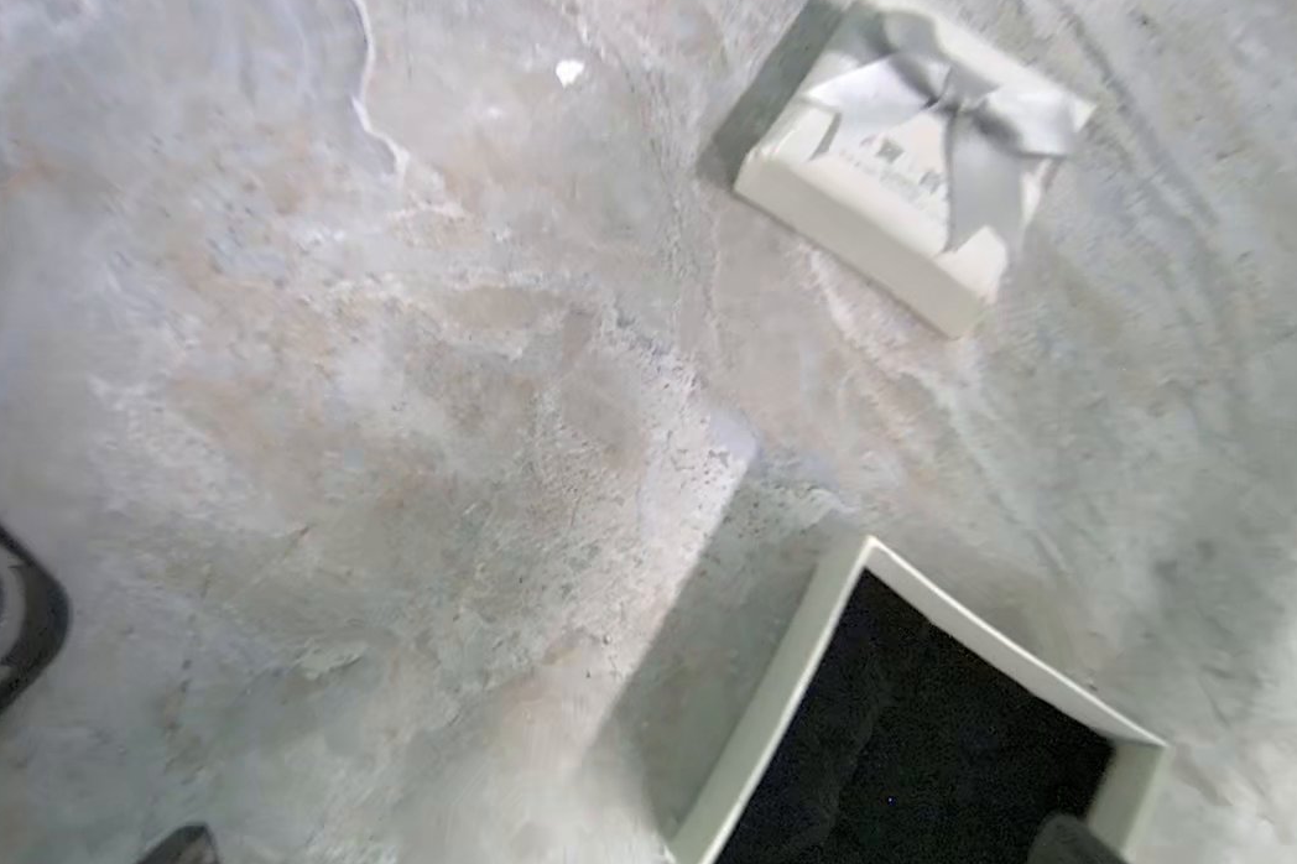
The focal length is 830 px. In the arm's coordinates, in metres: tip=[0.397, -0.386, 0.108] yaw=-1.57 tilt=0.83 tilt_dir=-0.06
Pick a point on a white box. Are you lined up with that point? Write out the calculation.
White box: pixel (859, 558)
Going straight down, the gripper lands at: (596, 781)
Offset right in the image: about 0.056 m
Offset up in the image: about 0.043 m
Image right, in the arm's axes = (cos(yaw), sin(yaw)) = (cos(-1.57), sin(-1.57)) = (0.001, -1.000)
Image up, in the arm's axes = (-sin(yaw), cos(yaw)) = (1.000, 0.001)
Move = offset right * image right + offset up * image up = 0.056 * (0.001, -1.000) + 0.043 * (1.000, 0.001) = (0.043, -0.056) m
Goal = tip + move = (0.397, -0.386) + (0.043, -0.056) = (0.440, -0.442) m
Length of the move = sqrt(0.043^2 + (-0.056)^2) = 0.071 m
Lined up (within 0.02 m)? 0.071 >= 0.02, so no
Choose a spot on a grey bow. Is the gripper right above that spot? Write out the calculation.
Grey bow: pixel (1008, 125)
Going straight down, the gripper lands at: (596, 781)
Offset right in the image: about 0.109 m
Offset up in the image: about 0.152 m
Image right, in the arm's axes = (cos(yaw), sin(yaw)) = (cos(-1.57), sin(-1.57)) = (0.001, -1.000)
Image up, in the arm's axes = (-sin(yaw), cos(yaw)) = (1.000, 0.001)
Move = offset right * image right + offset up * image up = 0.109 * (0.001, -1.000) + 0.152 * (1.000, 0.001) = (0.152, -0.109) m
Goal = tip + move = (0.397, -0.386) + (0.152, -0.109) = (0.549, -0.495) m
Length of the move = sqrt(0.152^2 + (-0.109)^2) = 0.187 m
Lined up (within 0.02 m)? 0.187 >= 0.02, so no
